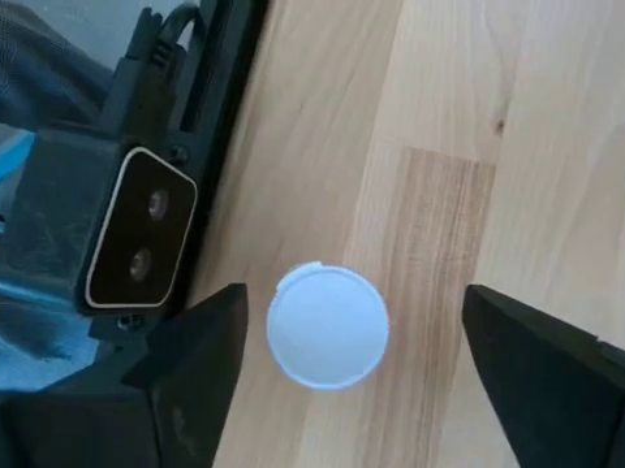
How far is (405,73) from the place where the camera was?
0.534ft

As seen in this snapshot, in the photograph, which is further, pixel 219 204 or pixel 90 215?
pixel 219 204

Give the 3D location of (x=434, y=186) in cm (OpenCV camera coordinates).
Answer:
(4.5, -1.8, 15.7)

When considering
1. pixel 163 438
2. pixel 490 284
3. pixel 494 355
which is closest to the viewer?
pixel 163 438

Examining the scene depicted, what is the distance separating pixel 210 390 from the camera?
7.9 cm

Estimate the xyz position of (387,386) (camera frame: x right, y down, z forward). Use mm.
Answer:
(27, 54, 149)

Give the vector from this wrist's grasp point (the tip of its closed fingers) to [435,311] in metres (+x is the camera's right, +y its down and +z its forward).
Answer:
(0.031, 0.009, 0.042)

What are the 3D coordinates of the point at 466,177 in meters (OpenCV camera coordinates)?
(0.057, -0.021, 0.156)

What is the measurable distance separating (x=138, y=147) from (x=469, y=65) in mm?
125

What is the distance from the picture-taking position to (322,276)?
93 mm

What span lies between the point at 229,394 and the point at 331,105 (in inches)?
4.48

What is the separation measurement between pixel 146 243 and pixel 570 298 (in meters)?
0.14

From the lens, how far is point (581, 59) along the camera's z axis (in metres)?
0.16

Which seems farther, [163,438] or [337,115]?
[337,115]

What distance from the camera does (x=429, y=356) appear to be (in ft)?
0.49

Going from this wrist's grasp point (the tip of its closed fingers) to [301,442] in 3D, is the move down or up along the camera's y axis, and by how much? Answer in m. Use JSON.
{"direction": "down", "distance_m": 0.055}

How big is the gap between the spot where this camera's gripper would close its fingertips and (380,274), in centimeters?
4.7

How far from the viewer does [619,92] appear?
6.14 inches

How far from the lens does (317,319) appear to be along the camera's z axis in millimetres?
92

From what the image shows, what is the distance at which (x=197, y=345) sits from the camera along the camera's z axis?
7.3 cm

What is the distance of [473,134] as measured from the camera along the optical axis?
158mm

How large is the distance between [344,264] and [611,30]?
0.14 meters

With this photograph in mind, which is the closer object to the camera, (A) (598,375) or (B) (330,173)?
(A) (598,375)

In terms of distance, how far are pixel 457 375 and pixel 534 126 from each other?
96 mm

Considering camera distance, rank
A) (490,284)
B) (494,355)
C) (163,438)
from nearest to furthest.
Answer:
(163,438), (494,355), (490,284)

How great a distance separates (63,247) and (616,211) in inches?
7.00

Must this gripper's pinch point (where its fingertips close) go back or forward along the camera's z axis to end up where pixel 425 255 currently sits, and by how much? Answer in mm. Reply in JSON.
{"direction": "forward", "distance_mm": 45}
